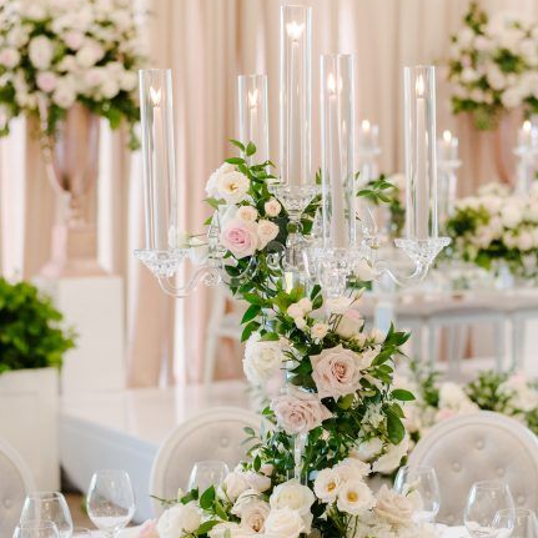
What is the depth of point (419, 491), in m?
2.736
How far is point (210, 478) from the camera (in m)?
2.676
